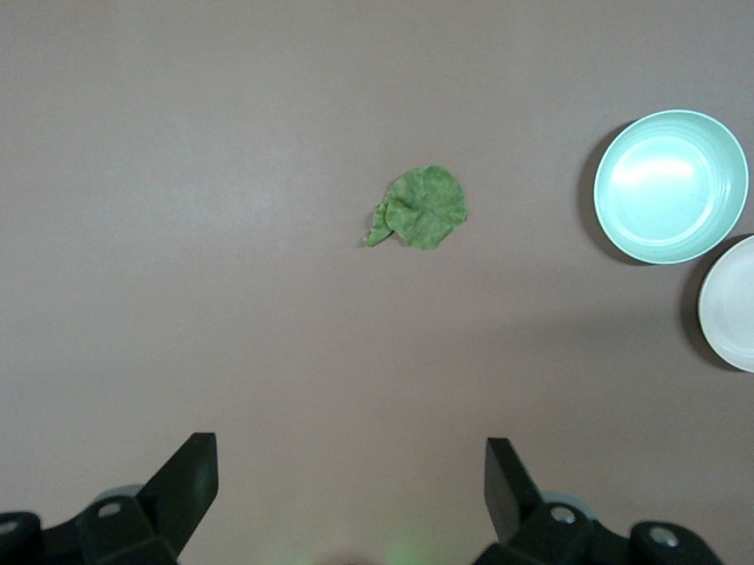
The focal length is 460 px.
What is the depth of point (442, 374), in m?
0.665
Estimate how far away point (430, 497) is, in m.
0.693
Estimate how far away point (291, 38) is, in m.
0.604
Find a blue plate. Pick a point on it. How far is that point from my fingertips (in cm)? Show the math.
Where the fingertips would meet: pixel (352, 459), depth ≈ 16.4 cm
Blue plate: pixel (672, 183), depth ≈ 61.0 cm
Ahead = object depth - fingertip depth = 61.0 - 16.4 = 44.6 cm
Right of the fingertips ≈ 40.3 cm
Down from the fingertips ≈ -20.3 cm
Distance = sqrt(ahead^2 + right^2 + down^2) = sqrt(44.6^2 + 40.3^2 + (-20.3)^2) = 63.4 cm
